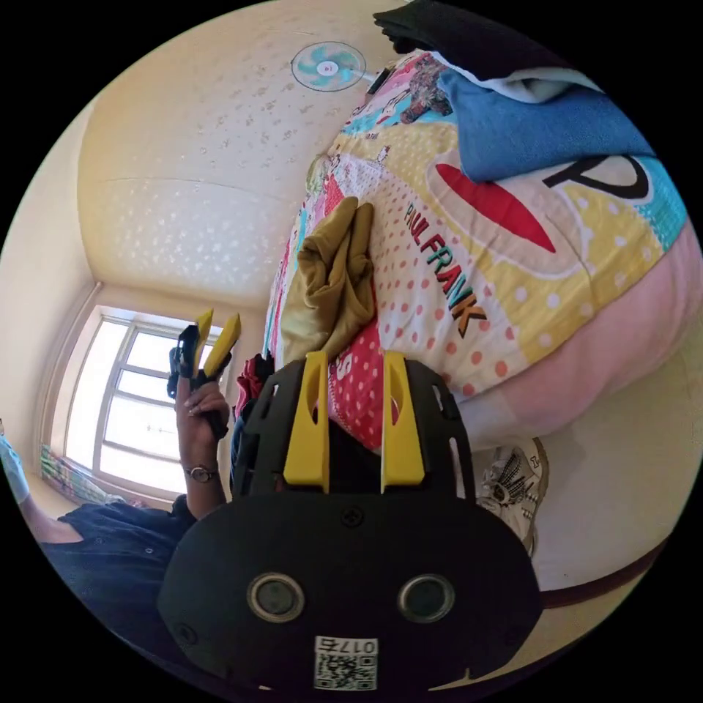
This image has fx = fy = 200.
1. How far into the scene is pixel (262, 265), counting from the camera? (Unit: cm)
approximately 172.0 cm
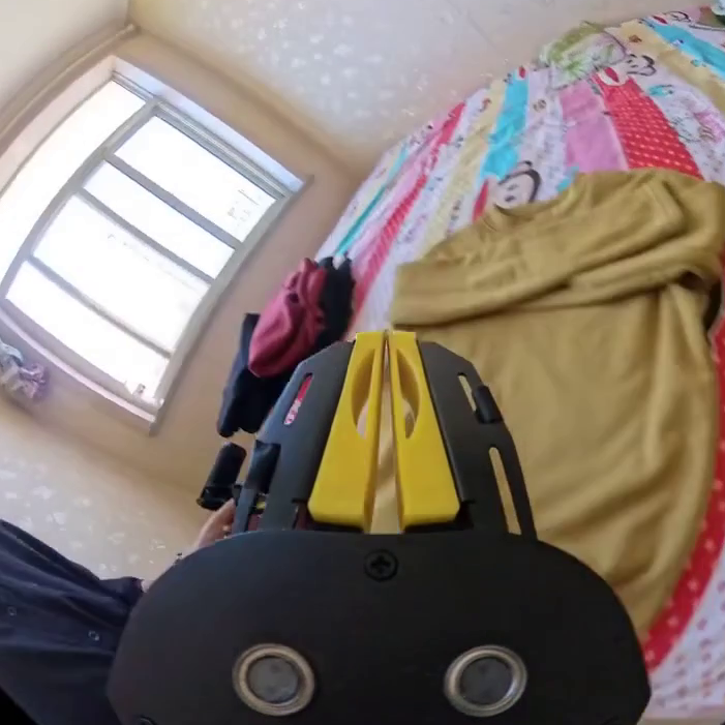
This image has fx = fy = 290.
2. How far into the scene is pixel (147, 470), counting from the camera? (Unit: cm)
approximately 137.7 cm
